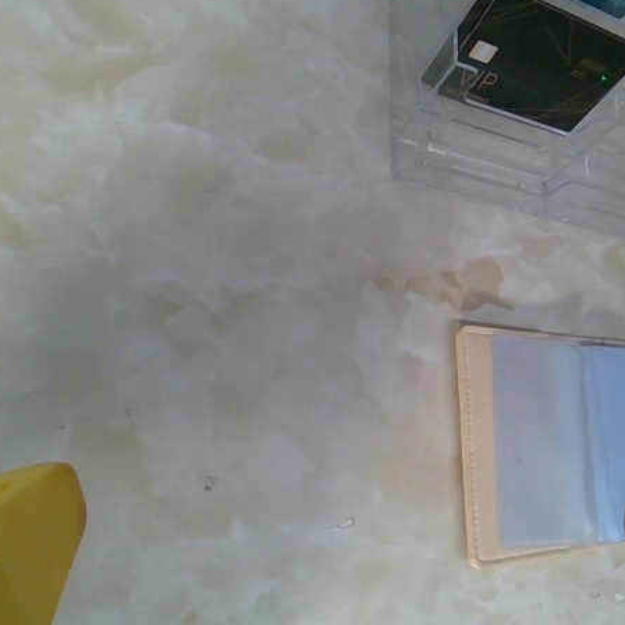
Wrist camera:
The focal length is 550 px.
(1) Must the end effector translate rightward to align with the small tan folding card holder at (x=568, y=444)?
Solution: yes
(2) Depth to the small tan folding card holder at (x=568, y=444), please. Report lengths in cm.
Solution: 26.7
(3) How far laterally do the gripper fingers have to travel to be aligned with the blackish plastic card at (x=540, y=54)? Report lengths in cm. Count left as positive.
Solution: -8.3
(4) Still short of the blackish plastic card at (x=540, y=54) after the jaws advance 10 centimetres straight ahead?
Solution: yes
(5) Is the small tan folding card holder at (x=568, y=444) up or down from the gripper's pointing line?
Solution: down
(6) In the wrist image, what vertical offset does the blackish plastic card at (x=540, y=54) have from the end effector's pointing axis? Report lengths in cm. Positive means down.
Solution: -6.2
